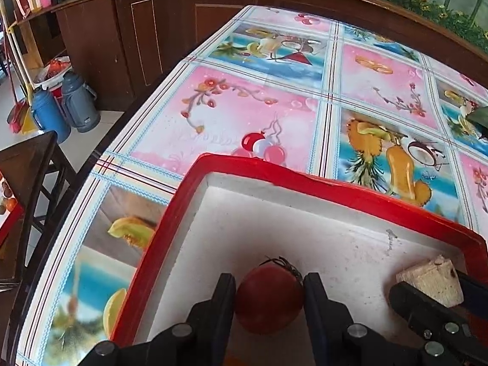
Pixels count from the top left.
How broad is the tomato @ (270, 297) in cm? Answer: The tomato @ (270, 297): about 3.4 centimetres.
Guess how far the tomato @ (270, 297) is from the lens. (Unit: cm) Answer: Approximately 10.7 centimetres.
